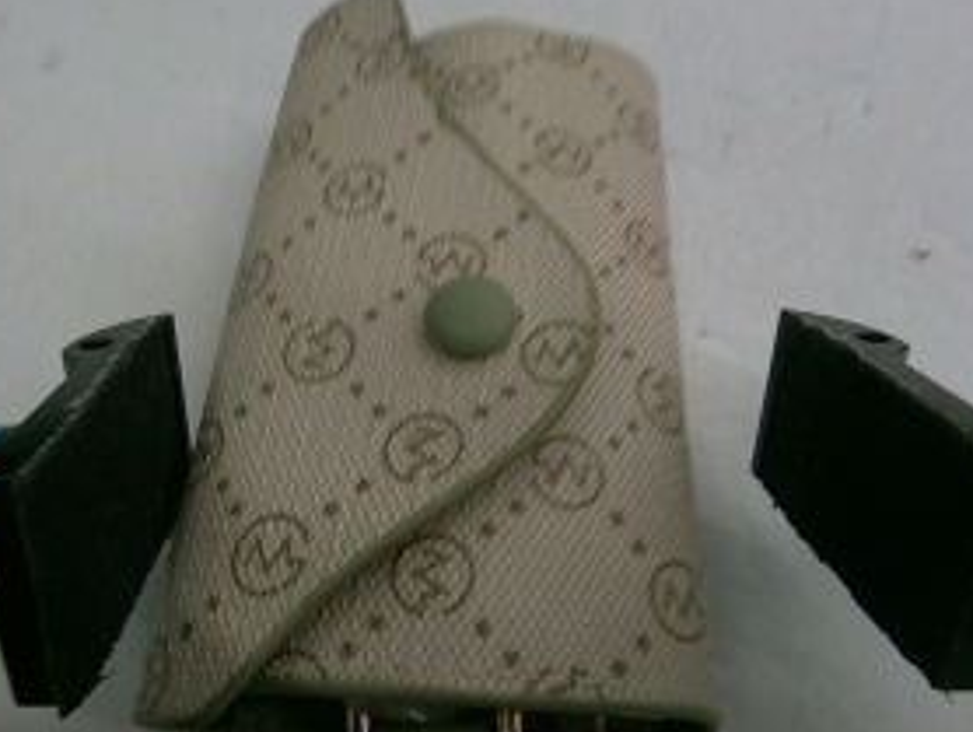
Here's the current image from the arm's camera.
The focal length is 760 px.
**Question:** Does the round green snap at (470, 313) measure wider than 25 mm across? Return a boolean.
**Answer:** false

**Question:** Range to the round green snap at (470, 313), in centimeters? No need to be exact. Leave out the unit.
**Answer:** 9

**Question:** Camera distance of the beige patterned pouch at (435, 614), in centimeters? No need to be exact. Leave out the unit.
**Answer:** 8

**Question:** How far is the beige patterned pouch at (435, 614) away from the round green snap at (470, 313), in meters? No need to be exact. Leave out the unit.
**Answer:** 0.03

